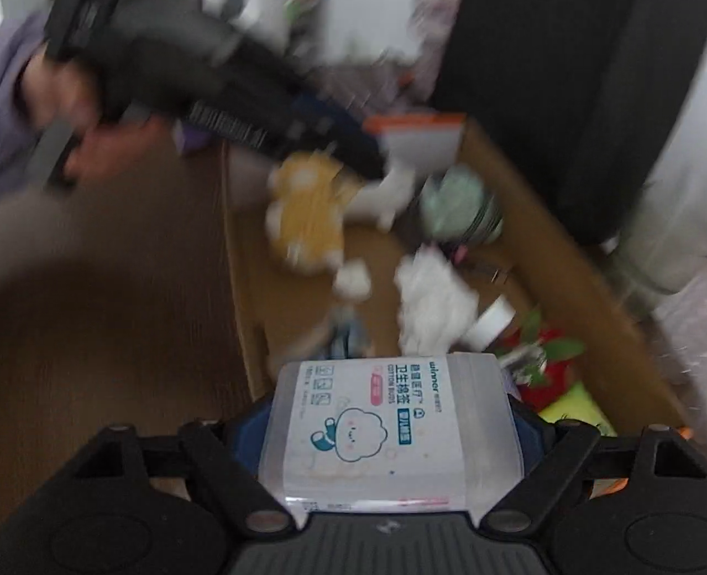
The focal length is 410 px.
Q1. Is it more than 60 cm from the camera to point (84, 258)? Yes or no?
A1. No.

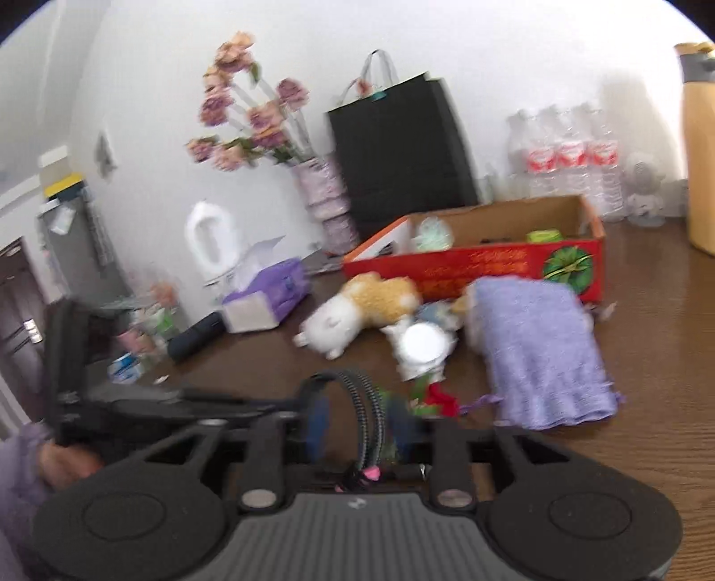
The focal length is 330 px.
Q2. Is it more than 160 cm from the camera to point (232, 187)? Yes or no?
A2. No.

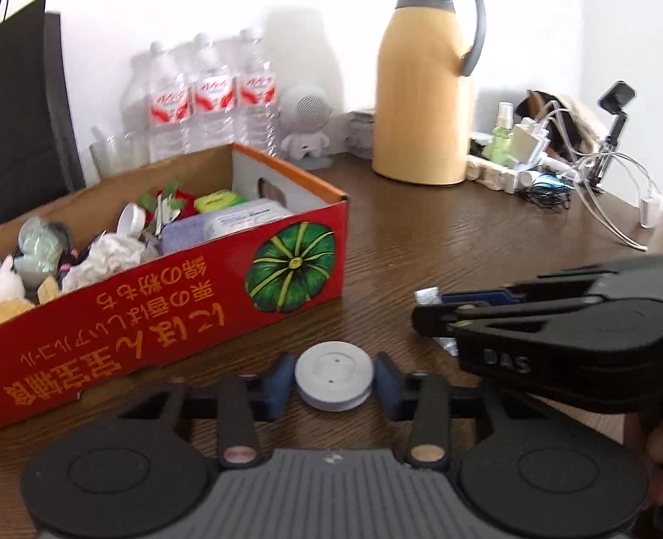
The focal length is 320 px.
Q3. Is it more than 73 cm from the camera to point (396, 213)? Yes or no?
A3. No.

